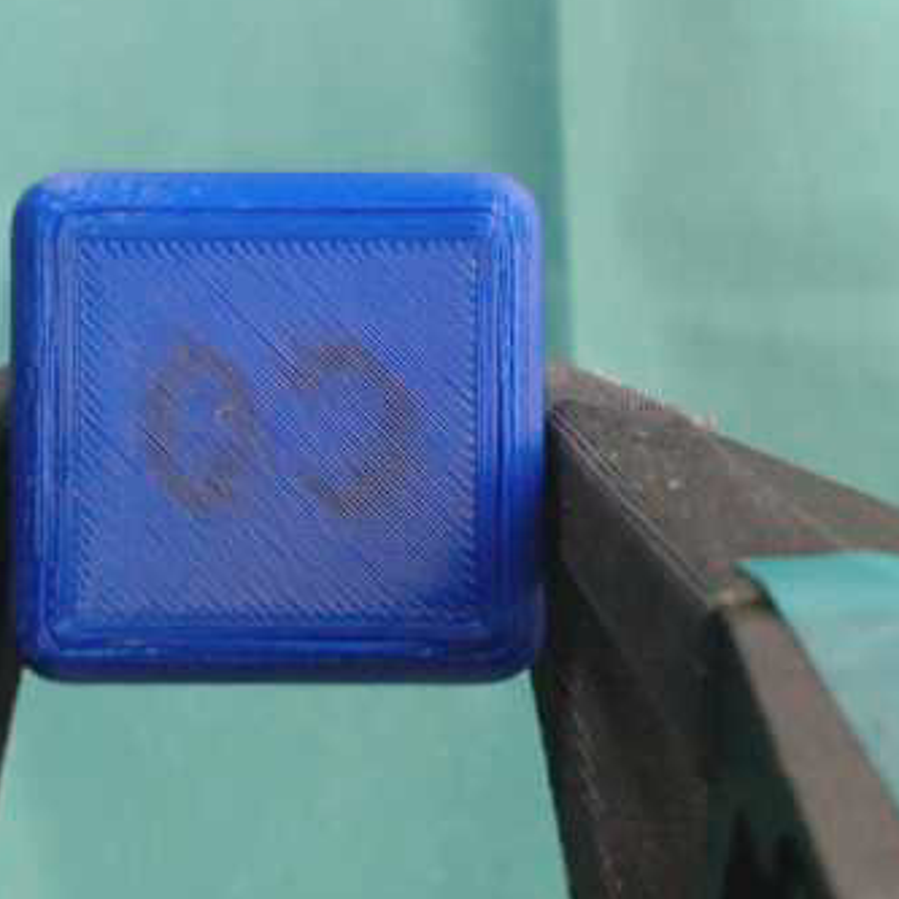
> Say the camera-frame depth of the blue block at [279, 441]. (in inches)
About 5.4 in.
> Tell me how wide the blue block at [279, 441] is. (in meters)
About 0.042 m.
